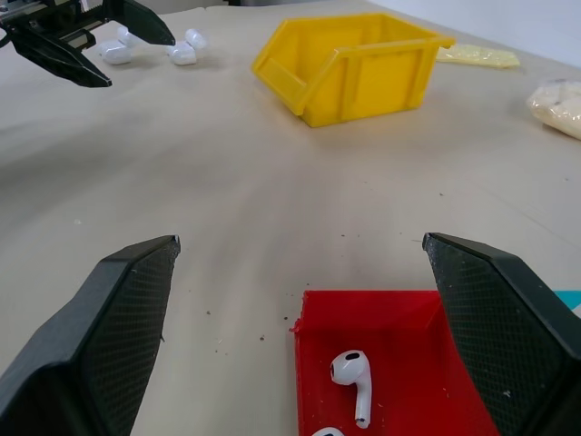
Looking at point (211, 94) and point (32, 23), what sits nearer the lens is point (32, 23).
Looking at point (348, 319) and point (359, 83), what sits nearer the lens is point (348, 319).
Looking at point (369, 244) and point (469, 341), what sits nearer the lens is point (469, 341).
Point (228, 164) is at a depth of 323 mm.
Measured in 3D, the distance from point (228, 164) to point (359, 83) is 160 mm.
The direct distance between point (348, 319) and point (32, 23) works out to 313 mm.
